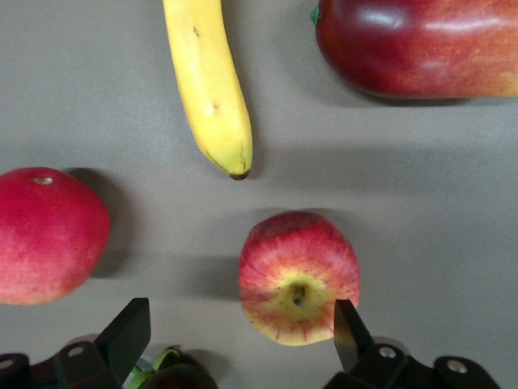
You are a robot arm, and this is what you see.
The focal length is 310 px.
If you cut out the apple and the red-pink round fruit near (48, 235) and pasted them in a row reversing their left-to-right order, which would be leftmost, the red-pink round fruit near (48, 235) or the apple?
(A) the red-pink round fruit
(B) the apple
(B)
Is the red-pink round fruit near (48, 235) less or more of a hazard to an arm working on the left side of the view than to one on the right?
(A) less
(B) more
(B)
